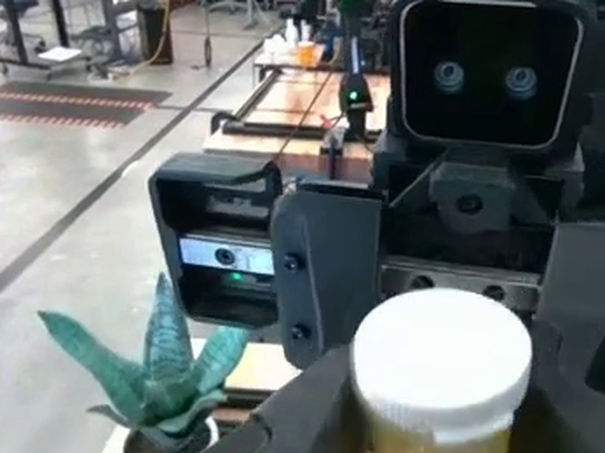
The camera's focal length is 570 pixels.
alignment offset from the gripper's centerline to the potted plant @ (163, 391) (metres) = left by 0.204, down by 0.204
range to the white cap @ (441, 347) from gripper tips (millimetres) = 17
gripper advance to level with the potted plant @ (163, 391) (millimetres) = 327
